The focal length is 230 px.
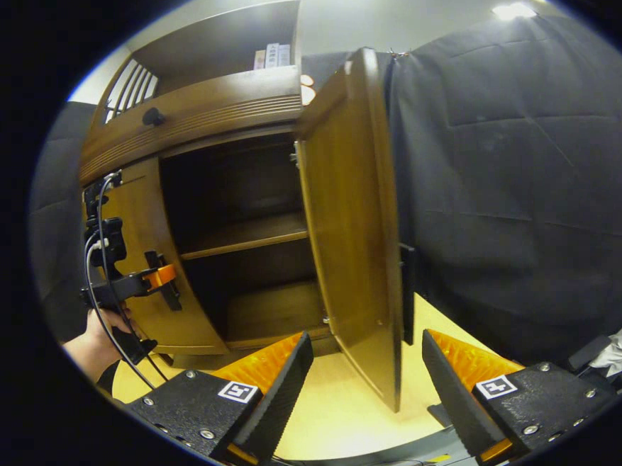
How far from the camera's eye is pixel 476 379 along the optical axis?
0.059 m

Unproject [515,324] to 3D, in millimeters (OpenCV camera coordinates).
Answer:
(723, 402, 514)

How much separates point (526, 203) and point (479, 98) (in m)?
0.468

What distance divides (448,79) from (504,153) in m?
0.424

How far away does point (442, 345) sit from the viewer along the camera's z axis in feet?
0.329

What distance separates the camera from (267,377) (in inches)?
3.55

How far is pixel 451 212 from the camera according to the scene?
29.27 inches

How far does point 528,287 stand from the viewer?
47.1cm

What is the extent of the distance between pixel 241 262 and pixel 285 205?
0.244 meters

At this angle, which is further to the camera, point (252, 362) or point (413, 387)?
point (413, 387)

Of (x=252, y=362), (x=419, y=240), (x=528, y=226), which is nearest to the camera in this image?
(x=252, y=362)

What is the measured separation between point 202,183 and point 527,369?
2.323ft

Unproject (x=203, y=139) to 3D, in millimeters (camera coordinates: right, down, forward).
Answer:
(-190, -171, 319)

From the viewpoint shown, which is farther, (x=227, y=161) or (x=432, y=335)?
(x=227, y=161)

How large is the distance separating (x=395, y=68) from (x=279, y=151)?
31.16 inches

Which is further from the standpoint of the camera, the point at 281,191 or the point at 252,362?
the point at 281,191

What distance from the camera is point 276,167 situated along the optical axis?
0.625 meters

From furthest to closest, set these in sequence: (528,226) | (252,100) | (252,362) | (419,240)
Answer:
(419,240), (528,226), (252,100), (252,362)

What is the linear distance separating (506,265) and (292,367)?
80.8cm

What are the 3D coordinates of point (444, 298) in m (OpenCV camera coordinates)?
(0.574, 0.338, 0.838)

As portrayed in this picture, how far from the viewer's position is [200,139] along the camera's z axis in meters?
0.318

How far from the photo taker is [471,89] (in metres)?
0.513

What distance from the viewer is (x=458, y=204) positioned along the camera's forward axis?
708mm
